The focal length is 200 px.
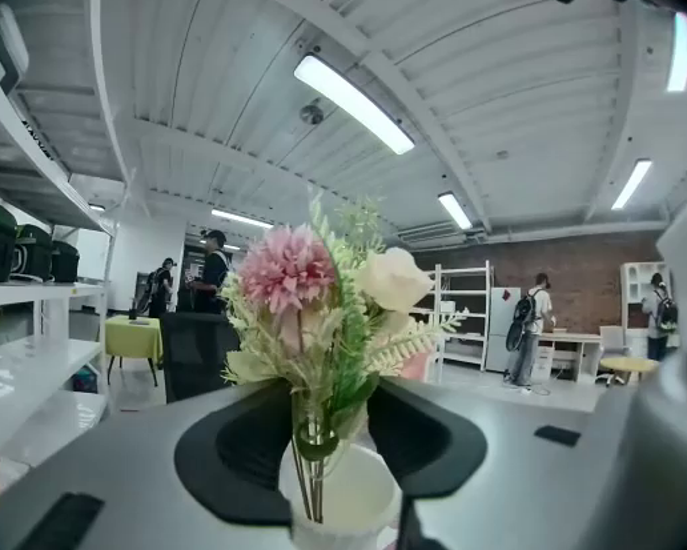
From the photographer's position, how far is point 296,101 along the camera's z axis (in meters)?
1.540

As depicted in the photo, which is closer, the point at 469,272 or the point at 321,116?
the point at 321,116

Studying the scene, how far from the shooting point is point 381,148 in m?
2.157

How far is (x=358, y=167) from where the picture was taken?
2.548 m

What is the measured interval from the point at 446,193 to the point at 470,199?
55.6cm

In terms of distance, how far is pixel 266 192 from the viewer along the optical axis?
3.244 m

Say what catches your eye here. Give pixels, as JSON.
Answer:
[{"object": "stems", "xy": [310, 454]}]

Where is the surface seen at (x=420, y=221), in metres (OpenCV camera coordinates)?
(1.626, -1.132, 4.086)

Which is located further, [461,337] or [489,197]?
[461,337]

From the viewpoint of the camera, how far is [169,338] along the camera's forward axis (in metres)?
0.799

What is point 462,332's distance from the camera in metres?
3.786

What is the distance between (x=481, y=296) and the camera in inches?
140.57

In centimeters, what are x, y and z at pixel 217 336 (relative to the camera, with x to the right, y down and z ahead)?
(-67.8, 33.1, 94.2)

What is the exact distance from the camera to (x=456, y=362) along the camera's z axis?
11.838 feet

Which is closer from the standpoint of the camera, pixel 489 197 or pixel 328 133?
pixel 328 133

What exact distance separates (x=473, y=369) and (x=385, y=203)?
346.7cm

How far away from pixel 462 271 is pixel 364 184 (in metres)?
2.647

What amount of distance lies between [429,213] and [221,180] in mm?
3767
